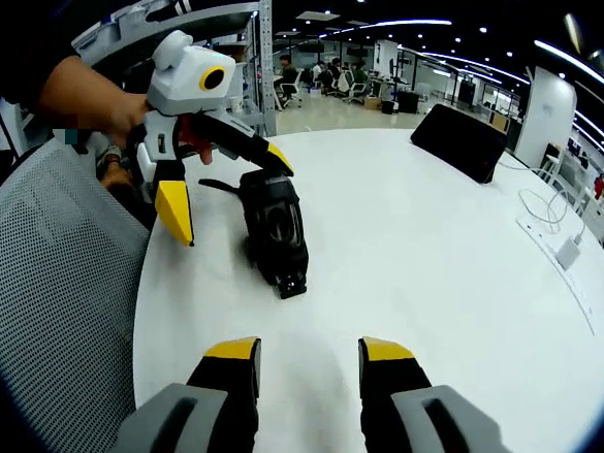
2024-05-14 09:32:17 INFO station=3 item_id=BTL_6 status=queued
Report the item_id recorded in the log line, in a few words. The item_id is BTL_6.
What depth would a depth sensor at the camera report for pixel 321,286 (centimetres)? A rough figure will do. about 19cm
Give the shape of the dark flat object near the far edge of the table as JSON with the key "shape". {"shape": "rectangular"}
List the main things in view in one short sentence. In view are a white table, a hand with a yellow-tipped gripper, a black object, a dark flat object, a white cable, a grey mesh chair back, shelving and an office with people.
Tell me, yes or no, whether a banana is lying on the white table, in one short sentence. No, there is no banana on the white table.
